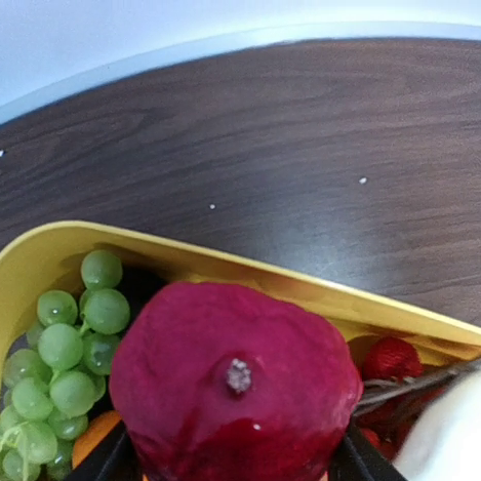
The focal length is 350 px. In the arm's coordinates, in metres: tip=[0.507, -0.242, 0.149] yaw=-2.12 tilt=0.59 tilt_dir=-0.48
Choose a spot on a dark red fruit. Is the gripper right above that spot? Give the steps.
Dark red fruit: at (235, 387)
Where the gripper would land: (234, 435)
Gap right in the picture ≈ 0.001 m
Gap up in the picture ≈ 0.023 m
Picture right, in the arm's axes = (cos(yaw), sin(yaw)) = (cos(-2.12), sin(-2.12)) = (-0.522, -0.853)
Picture up, in the arm's axes = (-sin(yaw), cos(yaw)) = (0.853, -0.522)
Move = gap right × picture right + gap up × picture up = 0.001 × (-0.522, -0.853) + 0.023 × (0.853, -0.522) = (0.019, -0.013) m
New position = tip + move = (0.507, -0.242) + (0.019, -0.013) = (0.526, -0.255) m
Length of the move = √(0.019² + (-0.013)²) = 0.023 m
Lined up (within 0.02 m)? 0.023 ≥ 0.02, so no
